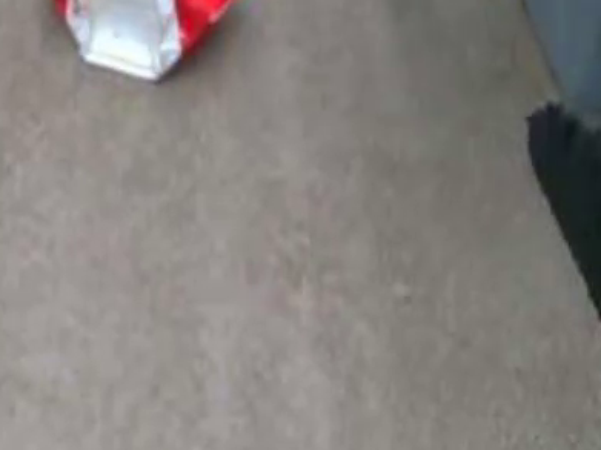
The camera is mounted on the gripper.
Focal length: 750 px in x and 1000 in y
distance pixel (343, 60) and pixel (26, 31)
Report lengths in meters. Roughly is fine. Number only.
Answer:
0.25
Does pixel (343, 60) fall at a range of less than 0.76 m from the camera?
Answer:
Yep.
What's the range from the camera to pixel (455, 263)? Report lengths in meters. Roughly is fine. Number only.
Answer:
0.50
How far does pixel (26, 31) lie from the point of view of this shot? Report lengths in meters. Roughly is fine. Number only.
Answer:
0.55
